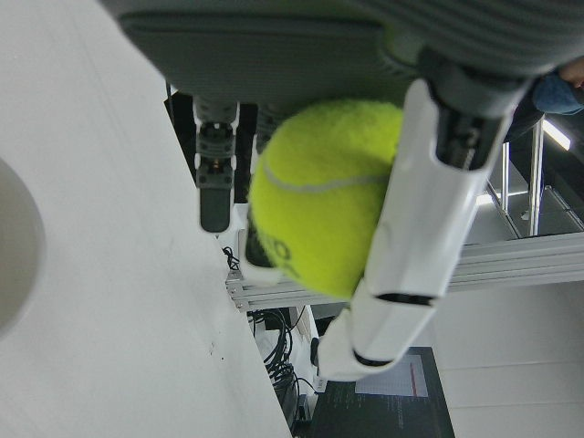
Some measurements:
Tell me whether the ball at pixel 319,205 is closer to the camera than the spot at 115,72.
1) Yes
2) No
1)

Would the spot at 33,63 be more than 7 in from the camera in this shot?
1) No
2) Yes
2)

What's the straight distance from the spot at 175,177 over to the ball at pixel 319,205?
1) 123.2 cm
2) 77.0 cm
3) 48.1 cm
3)

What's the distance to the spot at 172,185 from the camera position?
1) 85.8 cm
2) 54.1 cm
2)

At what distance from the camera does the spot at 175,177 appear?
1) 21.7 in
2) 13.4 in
1)

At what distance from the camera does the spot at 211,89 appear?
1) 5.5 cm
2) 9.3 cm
2)

